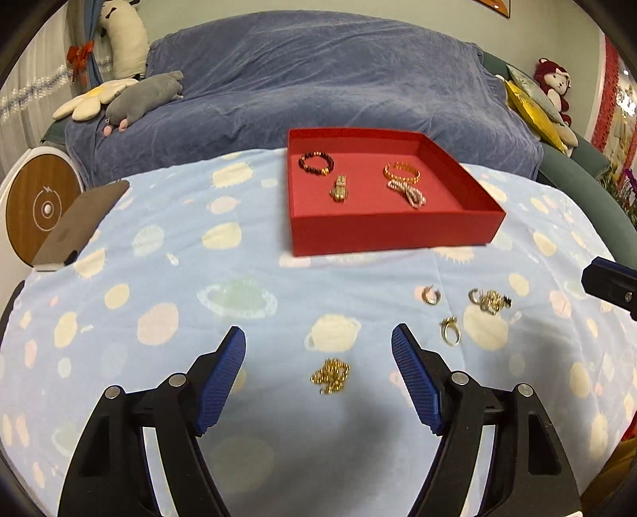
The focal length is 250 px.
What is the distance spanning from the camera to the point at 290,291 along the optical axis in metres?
0.208

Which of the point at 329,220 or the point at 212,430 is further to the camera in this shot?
the point at 329,220

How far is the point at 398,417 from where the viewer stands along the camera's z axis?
0.140 metres

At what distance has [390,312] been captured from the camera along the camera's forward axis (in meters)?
0.197

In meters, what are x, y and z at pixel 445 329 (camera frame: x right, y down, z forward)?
(0.106, 0.053, 0.184)

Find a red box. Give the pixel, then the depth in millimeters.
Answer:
(394, 231), 222 millimeters

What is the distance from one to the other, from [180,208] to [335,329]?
0.825 ft

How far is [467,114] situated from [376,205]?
36.74 inches

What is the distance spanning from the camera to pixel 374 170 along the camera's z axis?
355 mm

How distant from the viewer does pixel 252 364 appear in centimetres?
16.4

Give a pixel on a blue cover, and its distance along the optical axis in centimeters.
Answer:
(319, 80), 87.2 centimeters

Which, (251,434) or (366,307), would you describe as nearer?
(251,434)

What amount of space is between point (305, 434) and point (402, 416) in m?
0.067

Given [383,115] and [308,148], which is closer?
[308,148]

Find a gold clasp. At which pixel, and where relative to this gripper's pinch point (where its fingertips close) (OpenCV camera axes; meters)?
(339, 189), offset (0.026, -0.134, 0.171)

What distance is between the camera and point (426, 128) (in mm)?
731

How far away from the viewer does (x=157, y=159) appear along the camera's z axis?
70.6 cm

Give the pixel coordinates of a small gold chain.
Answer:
[331, 376]

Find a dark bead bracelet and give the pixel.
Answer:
(317, 163)

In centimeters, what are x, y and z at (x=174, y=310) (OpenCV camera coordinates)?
(-12.7, 3.8, 18.7)

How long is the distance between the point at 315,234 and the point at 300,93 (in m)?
0.816

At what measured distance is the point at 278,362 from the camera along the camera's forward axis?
0.546 feet

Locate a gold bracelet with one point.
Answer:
(402, 171)
